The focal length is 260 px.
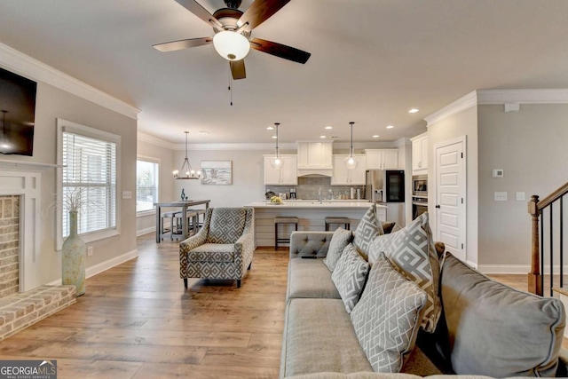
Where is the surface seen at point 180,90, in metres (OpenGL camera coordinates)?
(-1.40, 1.35, -3.55)

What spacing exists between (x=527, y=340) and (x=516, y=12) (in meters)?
2.34

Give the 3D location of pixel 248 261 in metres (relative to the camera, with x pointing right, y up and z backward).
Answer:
(-0.48, -0.96, -3.52)

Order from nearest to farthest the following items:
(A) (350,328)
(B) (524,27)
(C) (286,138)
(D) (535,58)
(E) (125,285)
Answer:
(A) (350,328)
(B) (524,27)
(D) (535,58)
(E) (125,285)
(C) (286,138)

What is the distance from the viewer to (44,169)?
296 cm

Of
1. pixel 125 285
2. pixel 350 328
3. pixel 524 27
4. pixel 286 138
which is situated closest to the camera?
pixel 350 328

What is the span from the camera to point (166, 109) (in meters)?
4.45

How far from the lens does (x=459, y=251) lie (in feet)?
13.5

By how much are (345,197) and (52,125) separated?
6440mm

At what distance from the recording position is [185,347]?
202cm

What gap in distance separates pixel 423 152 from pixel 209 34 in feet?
16.1

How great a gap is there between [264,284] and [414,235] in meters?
2.31

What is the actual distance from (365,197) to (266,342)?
6006 mm

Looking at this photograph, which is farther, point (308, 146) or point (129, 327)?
point (308, 146)

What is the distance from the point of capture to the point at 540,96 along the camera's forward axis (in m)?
3.64

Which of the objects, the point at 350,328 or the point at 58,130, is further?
the point at 58,130

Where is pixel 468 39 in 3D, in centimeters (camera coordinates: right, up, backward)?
(163, 133, -232)

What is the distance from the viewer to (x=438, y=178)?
459cm

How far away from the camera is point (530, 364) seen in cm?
82

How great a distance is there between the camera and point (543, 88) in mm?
3562

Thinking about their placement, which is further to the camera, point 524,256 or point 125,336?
point 524,256

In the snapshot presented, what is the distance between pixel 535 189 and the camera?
3.67 meters

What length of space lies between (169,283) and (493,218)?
4523 mm
